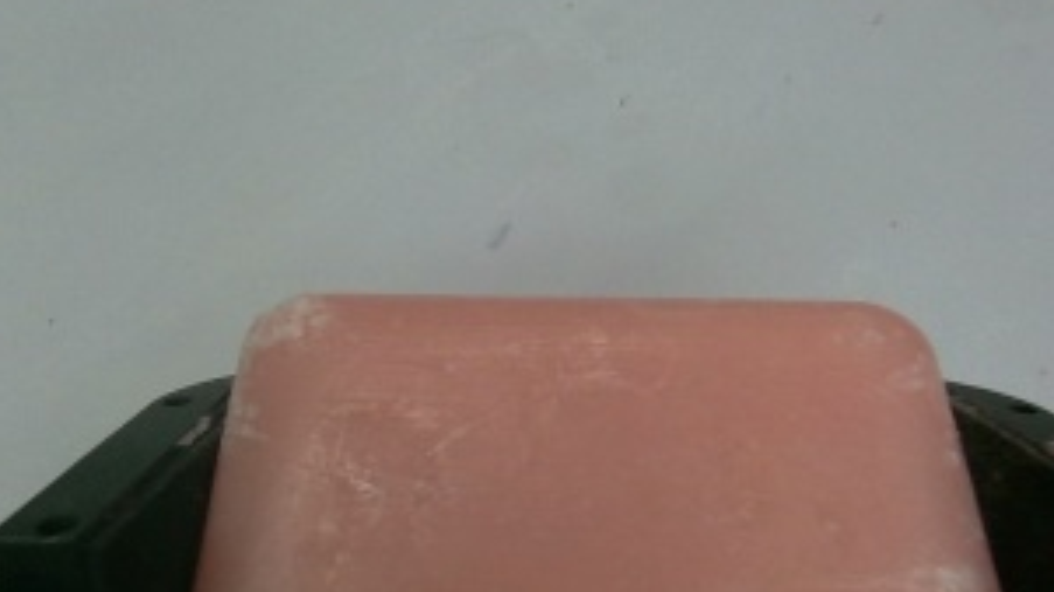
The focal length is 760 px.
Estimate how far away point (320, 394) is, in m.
0.069
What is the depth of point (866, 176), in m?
0.127
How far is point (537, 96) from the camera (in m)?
0.134
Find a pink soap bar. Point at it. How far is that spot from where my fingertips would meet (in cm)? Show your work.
Where the fingertips would meet: at (572, 425), depth ~ 11.4 cm
Pink soap bar: at (597, 569), depth ~ 6.3 cm
Ahead = object depth - fingertip depth = 6.3 - 11.4 = -5.1 cm
Right of the fingertips ~ -0.2 cm
Down from the fingertips ~ 0.9 cm
Total distance = sqrt(ahead**2 + right**2 + down**2) = sqrt((-5.1)**2 + (-0.2)**2 + 0.9**2) = 5.2 cm
